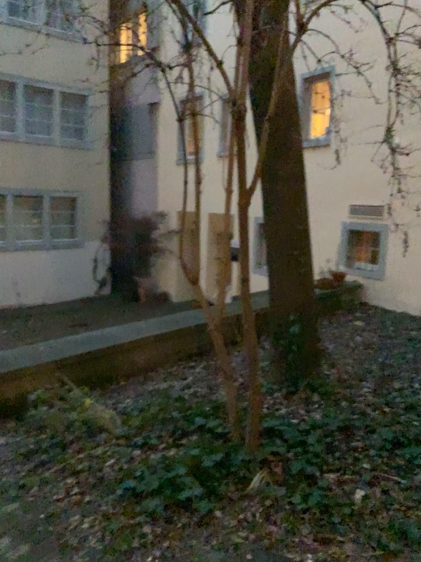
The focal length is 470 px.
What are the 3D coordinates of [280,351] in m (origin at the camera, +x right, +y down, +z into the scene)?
(0.54, 0.58, 3.57)

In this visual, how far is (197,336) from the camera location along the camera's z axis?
478 cm

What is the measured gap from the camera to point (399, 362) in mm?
3930

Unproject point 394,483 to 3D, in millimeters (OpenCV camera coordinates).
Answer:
(973, 1093, 2471)

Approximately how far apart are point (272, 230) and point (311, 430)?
4.69 ft

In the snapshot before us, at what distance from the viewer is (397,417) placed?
3039 mm

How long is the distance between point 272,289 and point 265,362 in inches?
21.5

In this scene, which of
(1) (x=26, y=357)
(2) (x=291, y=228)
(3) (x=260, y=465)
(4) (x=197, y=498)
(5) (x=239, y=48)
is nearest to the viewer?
(5) (x=239, y=48)

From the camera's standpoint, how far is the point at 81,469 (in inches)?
105

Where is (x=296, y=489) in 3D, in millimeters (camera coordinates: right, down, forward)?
(429, 1065, 2334)

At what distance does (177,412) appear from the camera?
3.22 meters

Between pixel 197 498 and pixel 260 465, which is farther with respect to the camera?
pixel 260 465

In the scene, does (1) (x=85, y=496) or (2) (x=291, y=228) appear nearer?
(1) (x=85, y=496)

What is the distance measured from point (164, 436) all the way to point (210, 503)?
66 cm

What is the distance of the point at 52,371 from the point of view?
377 cm

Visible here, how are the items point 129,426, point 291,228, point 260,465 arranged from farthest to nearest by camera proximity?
point 291,228
point 129,426
point 260,465

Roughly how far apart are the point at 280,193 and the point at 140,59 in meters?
1.30

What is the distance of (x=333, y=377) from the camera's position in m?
3.19

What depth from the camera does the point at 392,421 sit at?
9.80 feet

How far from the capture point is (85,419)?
320 cm

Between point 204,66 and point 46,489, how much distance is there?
2411mm

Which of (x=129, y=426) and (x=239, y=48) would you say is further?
(x=129, y=426)

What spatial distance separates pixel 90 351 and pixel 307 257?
78.9 inches
